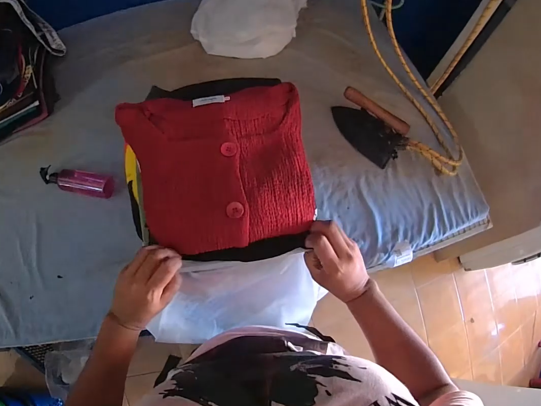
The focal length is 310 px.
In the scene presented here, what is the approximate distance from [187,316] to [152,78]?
0.59m

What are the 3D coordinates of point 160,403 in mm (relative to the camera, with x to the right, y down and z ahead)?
(-86, 167, 209)

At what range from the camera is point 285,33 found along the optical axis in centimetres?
81.2

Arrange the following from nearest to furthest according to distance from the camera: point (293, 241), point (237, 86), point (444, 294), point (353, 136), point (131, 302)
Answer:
1. point (131, 302)
2. point (293, 241)
3. point (237, 86)
4. point (353, 136)
5. point (444, 294)

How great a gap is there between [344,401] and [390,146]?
64.1 centimetres

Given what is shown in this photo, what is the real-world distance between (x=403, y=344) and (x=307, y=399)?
0.23 meters

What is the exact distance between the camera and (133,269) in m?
0.36

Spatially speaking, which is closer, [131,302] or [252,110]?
[131,302]

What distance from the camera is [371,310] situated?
40.6cm

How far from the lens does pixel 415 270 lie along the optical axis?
147.2 centimetres

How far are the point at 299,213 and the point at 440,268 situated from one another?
143.8 centimetres

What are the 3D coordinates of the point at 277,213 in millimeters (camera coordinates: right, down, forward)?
(9, 13, 393)

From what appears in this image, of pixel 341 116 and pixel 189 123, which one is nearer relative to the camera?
pixel 189 123

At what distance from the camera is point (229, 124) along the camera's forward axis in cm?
43.1

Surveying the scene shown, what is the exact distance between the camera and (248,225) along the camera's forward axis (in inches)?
14.95

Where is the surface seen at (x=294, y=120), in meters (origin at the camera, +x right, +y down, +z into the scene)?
(0.039, -0.127, 0.473)

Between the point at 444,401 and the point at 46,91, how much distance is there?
103.6cm

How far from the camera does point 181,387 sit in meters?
0.23

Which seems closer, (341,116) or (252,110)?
(252,110)

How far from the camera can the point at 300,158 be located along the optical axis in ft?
1.45

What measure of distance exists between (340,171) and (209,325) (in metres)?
0.44

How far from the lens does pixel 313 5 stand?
94.6 cm

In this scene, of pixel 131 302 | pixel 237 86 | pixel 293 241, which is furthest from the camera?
pixel 237 86
